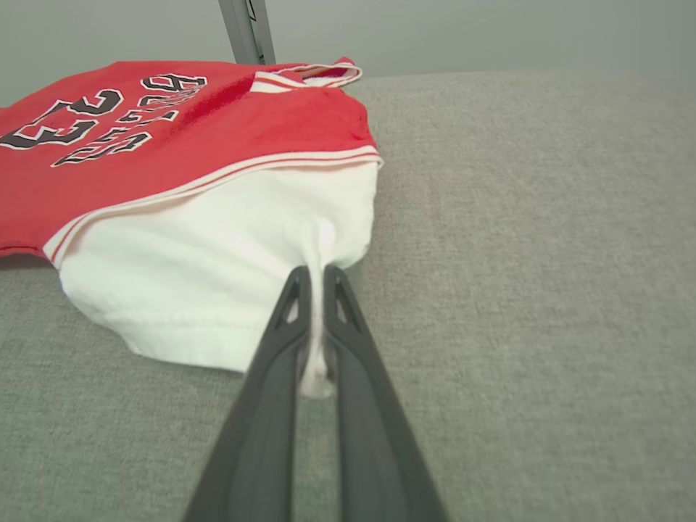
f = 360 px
Measured from the camera, the white sleeve seen at 206,275 is 13.7 centimeters away.
In camera coordinates, the point at 71,355 has a depth of 13.9 centimeters.
The camera's distance to the point at 644,221 is greater than its distance to the point at 354,238 by 3.9 centimeters.
